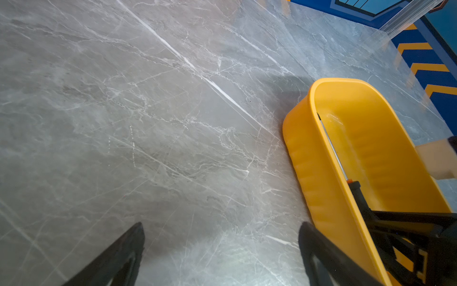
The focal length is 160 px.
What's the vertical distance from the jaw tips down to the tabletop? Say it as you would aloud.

seven centimetres

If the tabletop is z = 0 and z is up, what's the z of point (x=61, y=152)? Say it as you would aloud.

zero centimetres

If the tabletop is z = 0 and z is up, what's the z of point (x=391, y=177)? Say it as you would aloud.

three centimetres

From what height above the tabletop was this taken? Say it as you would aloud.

seventeen centimetres

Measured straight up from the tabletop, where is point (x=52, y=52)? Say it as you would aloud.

zero centimetres

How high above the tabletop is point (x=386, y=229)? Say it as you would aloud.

four centimetres

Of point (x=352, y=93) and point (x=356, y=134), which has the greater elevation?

point (x=352, y=93)

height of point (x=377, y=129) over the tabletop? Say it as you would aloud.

four centimetres

